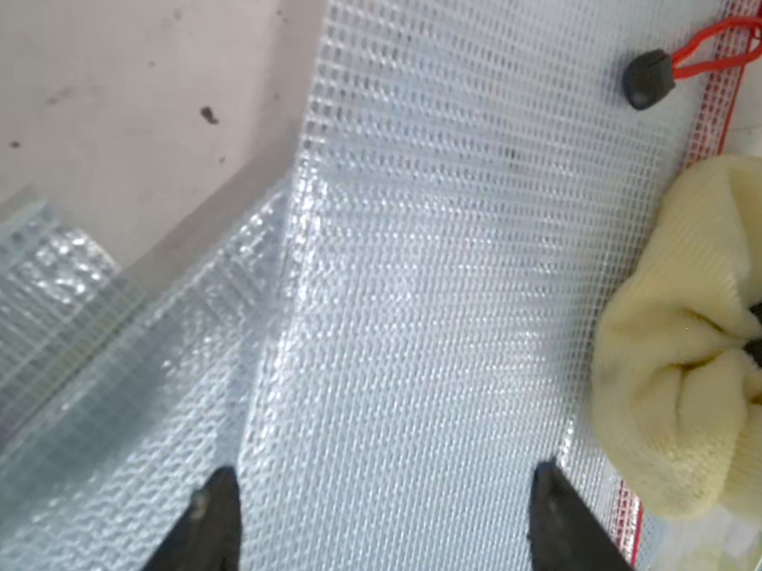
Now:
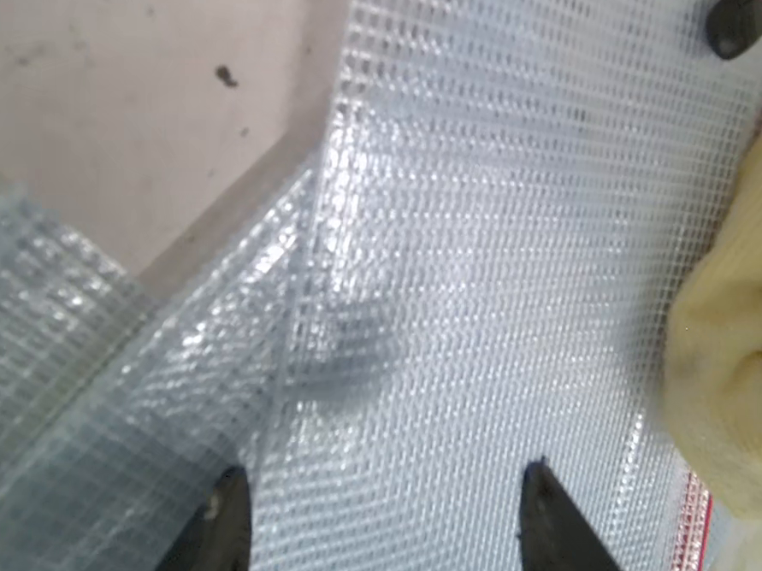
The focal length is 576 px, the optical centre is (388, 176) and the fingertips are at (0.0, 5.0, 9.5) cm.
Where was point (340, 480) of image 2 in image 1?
[301, 462]
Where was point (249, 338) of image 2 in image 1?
[223, 332]
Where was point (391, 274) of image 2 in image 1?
[348, 284]
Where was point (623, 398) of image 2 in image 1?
[556, 405]
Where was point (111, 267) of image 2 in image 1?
[110, 264]
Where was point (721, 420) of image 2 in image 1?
[634, 421]
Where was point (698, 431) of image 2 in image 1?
[618, 432]
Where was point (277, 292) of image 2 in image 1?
[249, 294]
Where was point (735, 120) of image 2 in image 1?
[652, 161]
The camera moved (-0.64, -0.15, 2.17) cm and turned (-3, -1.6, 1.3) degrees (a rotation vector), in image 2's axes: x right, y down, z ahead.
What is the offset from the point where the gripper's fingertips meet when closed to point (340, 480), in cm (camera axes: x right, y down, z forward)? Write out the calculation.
In image 1: (301, 462)
Lens distortion: small
Without the rotation = (301, 462) rotated by (3, 1.6, -1.3) degrees = (325, 426)
Parallax in y = 426 - 480 = -54 px
Pixels from centre = 426 - 176 = 250 px
Depth = (focal length * move down - pixels from centre * move ahead) / parallax = (576 * (-0.15) - 250 * 2.17) / (-54) = (-86.4 - 542.5) / (-54) = -628.9 / (-54) = 11.6 cm
Right of the camera ~ -1.0 cm
Down from the camera ~ 5.8 cm
Offset = (right, down, depth) - fingertips = (-1.0, 5.8, 11.6) - (0.0, 5.0, 9.5) = (-1.0, 0.8, 2.1) cm
Between the fingers? no
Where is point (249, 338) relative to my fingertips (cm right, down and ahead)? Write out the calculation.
In image 1: (223, 332)
Lens distortion: small
Without the rotation = (223, 332) rotated by (3, 1.6, -1.3) degrees = (245, 302)
Parallax in y = 302 - 338 = -36 px
Pixels from centre = 302 - 176 = 126 px
Depth = (focal length * move down - pixels from centre * move ahead) / parallax = (576 * (-0.15) - 126 * 2.17) / (-36) = (-86.4 - 273.42) / (-36) = -359.82 / (-36) = 10.0 cm
Right of the camera ~ -2.4 cm
Down from the camera ~ 2.6 cm
Offset = (right, down, depth) - fingertips = (-2.4, 2.6, 10.0) - (0.0, 5.0, 9.5) = (-2.4, -2.4, 0.5) cm
Between the fingers? no
